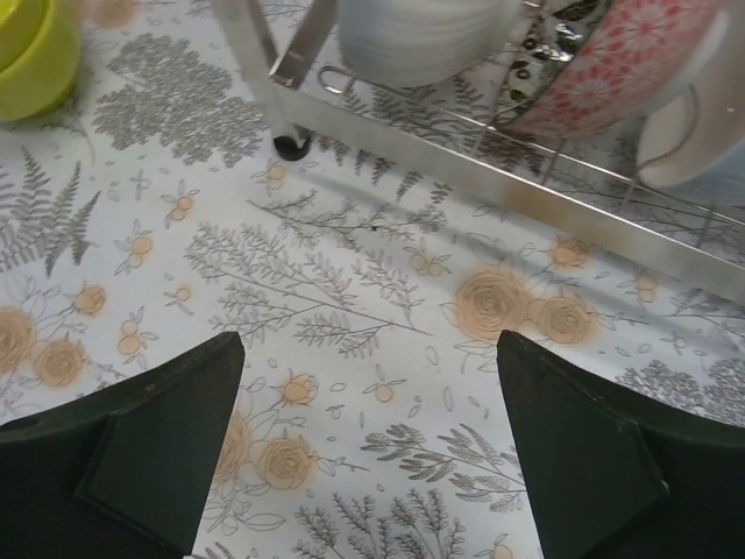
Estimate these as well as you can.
> Test item: indicate whether the lime-green bowl at (37, 82) is located left or right of the gripper.
left
> From the fingertips, how far forward (along the gripper axis) is the lime-green bowl at (37, 82)? Answer in millimetres. A rough figure will do.
182
> Tell the distance of the fingers tips to the pink-patterned bowl at (645, 40). Answer in millimetres. A rough figure will do.
141
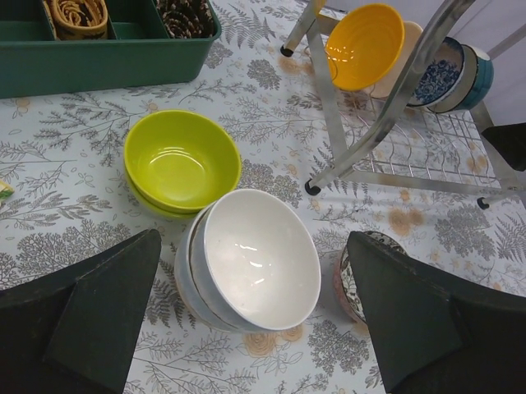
> Test item: indicate whether the yellow bowl at (364, 45) is located left or right of the gripper.
right
> From the fingertips, how far forward (along the gripper axis) is the yellow bowl at (364, 45)? Answer in millimetres. A rough figure will do.
404
> Tell the distance of the fingers tips to the white bowl at (255, 262). Answer in millimetres. A rough figure will do.
167
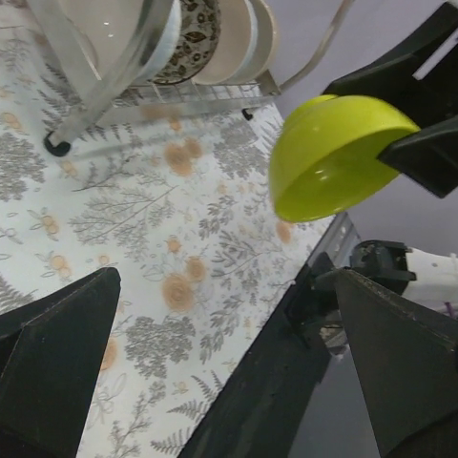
> Test item: indicate whether the dark floral bowl at (200, 29) is located left or right of the gripper.
left
> From the fingertips, how far forward (along the gripper axis) is the dark floral bowl at (200, 29)? Answer in millimetres. A rough figure will do.
311
> Tell the distance of the fingers tips to the white bowl at (236, 47). Answer in millimetres. A rough figure will do.
360
